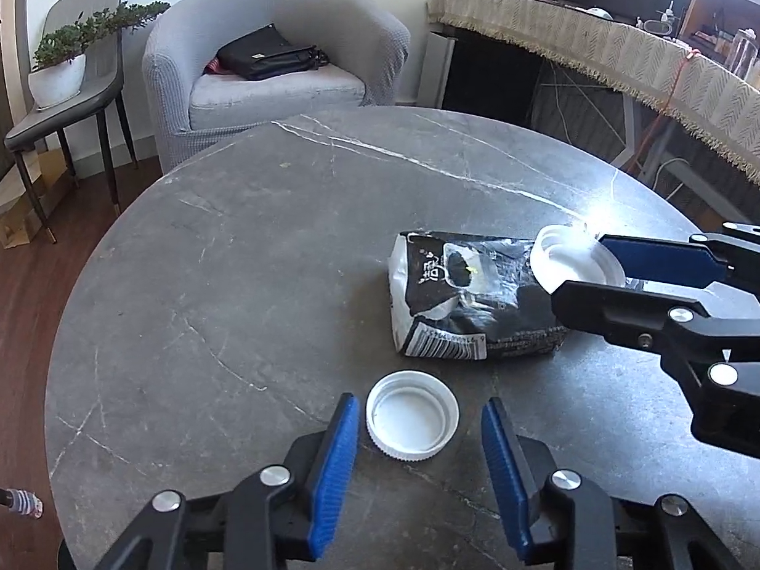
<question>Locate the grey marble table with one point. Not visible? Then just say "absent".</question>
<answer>226,248</answer>
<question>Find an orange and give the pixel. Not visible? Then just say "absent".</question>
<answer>absent</answer>
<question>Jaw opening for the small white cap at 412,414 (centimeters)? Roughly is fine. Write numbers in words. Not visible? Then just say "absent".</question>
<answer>three centimetres</answer>
